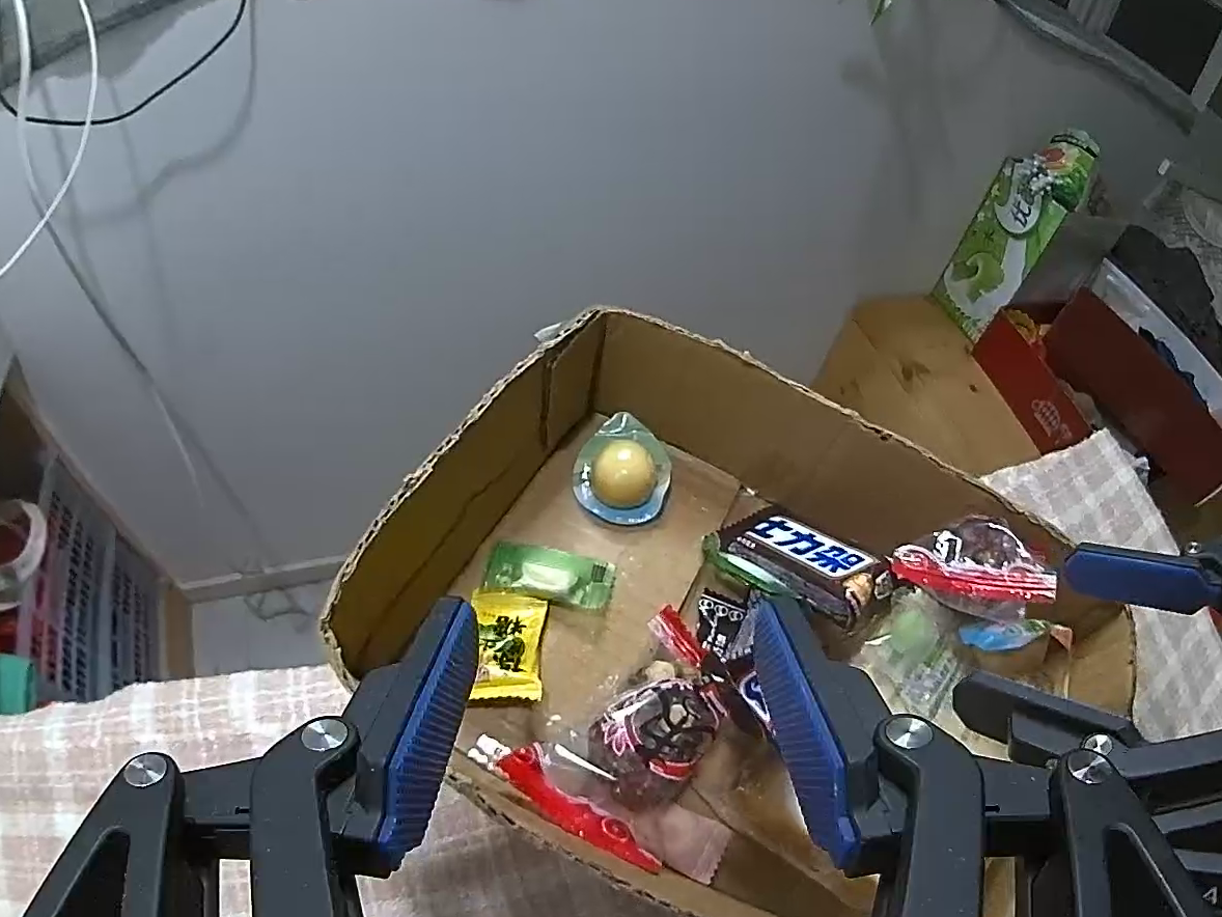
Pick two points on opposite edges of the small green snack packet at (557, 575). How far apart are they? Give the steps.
Physical size ≈ 4.6 cm
Opposite edges: (489, 561), (612, 588)
Apparent size = sqrt((612 - 489)^2 + (588 - 561)^2) = 126 px
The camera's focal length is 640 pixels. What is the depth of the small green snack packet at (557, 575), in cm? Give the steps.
Depth = focal length * physical size / apparent size = 640 * 4.6 / 126 = 23.4 cm
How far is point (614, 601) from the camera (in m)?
0.229
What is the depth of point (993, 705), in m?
0.133
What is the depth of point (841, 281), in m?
0.736
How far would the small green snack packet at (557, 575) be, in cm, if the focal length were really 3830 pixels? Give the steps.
Depth = focal length * physical size / apparent size = 3830 * 4.6 / 126 = 139.8 cm
